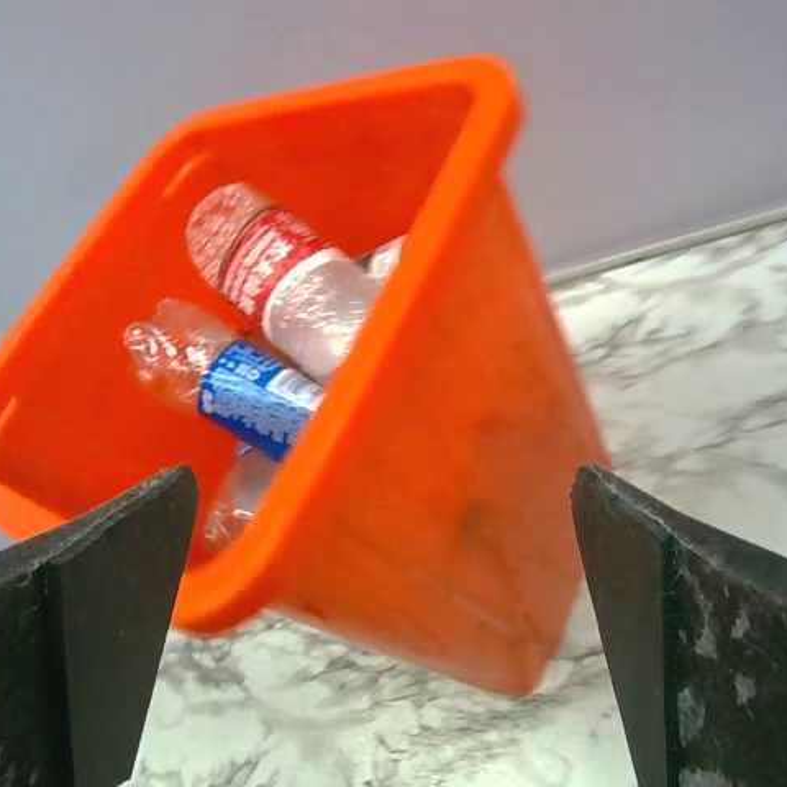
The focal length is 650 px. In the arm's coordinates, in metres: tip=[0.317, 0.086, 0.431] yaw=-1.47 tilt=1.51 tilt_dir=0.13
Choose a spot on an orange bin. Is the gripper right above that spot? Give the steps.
Orange bin: at (410, 533)
Spot straight below the gripper: (672, 738)
Error right in the picture ≈ -0.065 m
Error up in the picture ≈ 0.060 m
Picture right, in the arm's axes = (cos(yaw), sin(yaw)) = (cos(-1.47), sin(-1.47)) = (0.101, -0.995)
Picture up, in the arm's axes = (-sin(yaw), cos(yaw)) = (0.995, 0.101)
Move = error right * picture right + error up * picture up = -0.065 * (0.101, -0.995) + 0.060 * (0.995, 0.101) = (0.053, 0.071) m
Goal = tip + move = (0.317, 0.086) + (0.053, 0.071) = (0.370, 0.157) m
Length of the move = sqrt(0.053^2 + 0.071^2) = 0.089 m
Lined up (within 0.02 m)? 0.089 >= 0.02, so no
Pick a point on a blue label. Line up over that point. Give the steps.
Blue label: at (258, 397)
Spot straight below the gripper: (672, 738)
Error right in the picture ≈ -0.140 m
Error up in the picture ≈ 0.142 m
Picture right, in the arm's axes = (cos(yaw), sin(yaw)) = (cos(-1.47), sin(-1.47)) = (0.101, -0.995)
Picture up, in the arm's axes = (-sin(yaw), cos(yaw)) = (0.995, 0.101)
Move = error right * picture right + error up * picture up = -0.140 * (0.101, -0.995) + 0.142 * (0.995, 0.101) = (0.127, 0.154) m
Goal = tip + move = (0.317, 0.086) + (0.127, 0.154) = (0.444, 0.240) m
Length of the move = sqrt(0.127^2 + 0.154^2) = 0.200 m
Lined up to begin with (within 0.02 m)? 0.200 >= 0.02, so no
